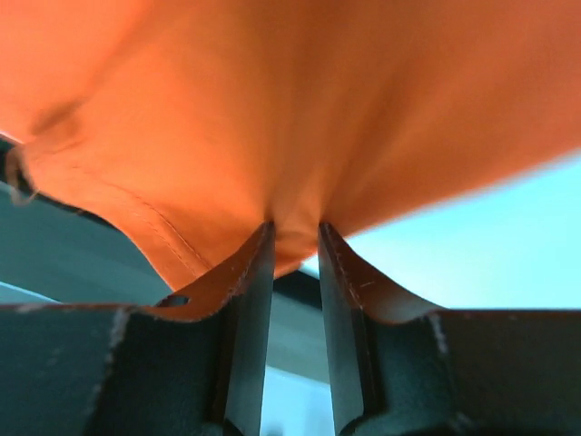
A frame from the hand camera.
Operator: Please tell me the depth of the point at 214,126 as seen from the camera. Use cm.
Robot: 14.2
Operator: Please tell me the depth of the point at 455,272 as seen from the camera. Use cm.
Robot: 18.6
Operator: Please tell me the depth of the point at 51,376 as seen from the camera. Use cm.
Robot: 3.1
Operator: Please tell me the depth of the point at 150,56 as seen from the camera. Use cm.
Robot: 12.7
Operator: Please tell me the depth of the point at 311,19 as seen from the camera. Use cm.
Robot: 10.9
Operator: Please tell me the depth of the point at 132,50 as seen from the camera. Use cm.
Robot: 12.7
